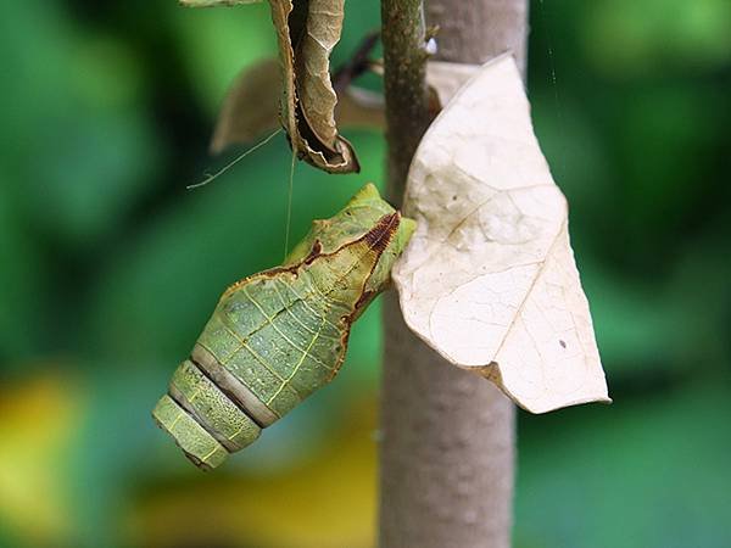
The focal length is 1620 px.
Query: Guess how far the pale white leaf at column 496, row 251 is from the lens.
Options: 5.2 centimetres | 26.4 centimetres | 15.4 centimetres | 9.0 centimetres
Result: 15.4 centimetres
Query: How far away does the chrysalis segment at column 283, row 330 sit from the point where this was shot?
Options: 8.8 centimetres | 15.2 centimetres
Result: 15.2 centimetres
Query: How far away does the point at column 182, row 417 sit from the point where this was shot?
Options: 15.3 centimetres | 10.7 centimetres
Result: 15.3 centimetres
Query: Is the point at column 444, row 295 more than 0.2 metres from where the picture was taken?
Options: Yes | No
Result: No
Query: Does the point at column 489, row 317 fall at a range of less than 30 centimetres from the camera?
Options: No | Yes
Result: Yes
